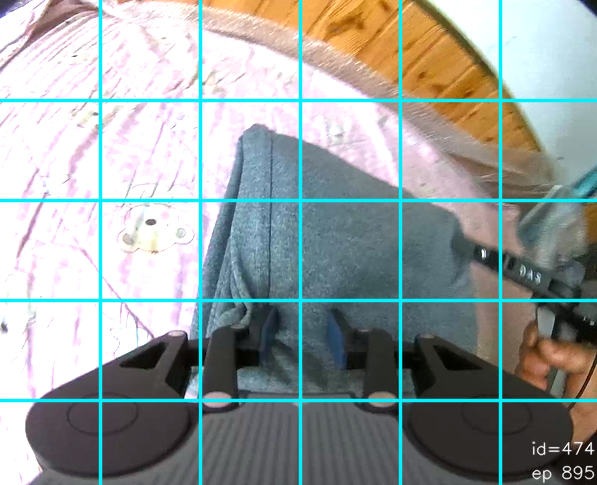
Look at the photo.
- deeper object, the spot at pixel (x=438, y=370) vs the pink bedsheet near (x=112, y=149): The pink bedsheet near (x=112, y=149)
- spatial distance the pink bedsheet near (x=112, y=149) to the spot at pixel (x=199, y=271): 12.1 centimeters
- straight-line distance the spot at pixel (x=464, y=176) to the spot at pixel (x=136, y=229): 62.5 centimeters
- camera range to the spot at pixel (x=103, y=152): 15.8 centimeters
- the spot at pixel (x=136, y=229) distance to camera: 15.5 centimeters
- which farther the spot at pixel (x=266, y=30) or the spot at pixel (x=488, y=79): The spot at pixel (x=488, y=79)
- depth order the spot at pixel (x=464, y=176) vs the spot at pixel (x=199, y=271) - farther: The spot at pixel (x=464, y=176)
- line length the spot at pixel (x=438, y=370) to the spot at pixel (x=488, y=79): 57.3 centimeters
